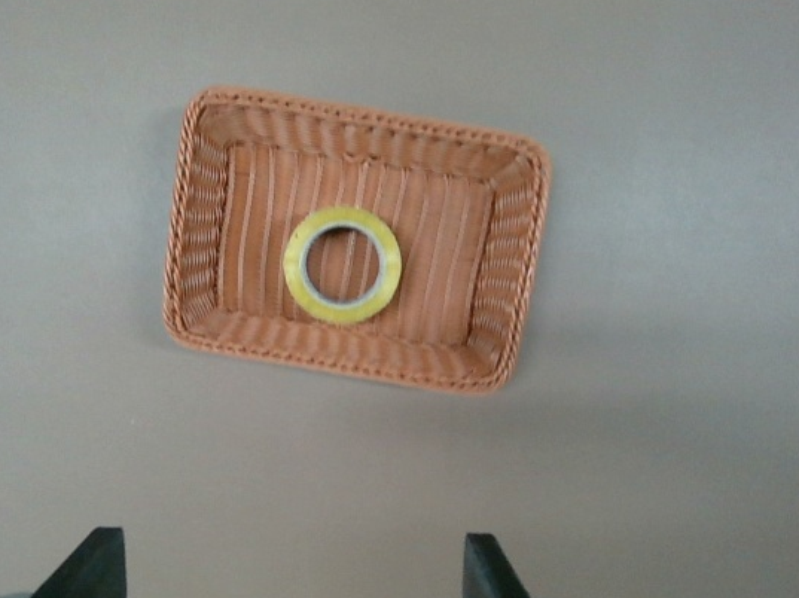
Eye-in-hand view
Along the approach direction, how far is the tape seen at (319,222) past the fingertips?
40.8cm
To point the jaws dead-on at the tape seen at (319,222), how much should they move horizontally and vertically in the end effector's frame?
0.3cm to the left, then 14.8cm up
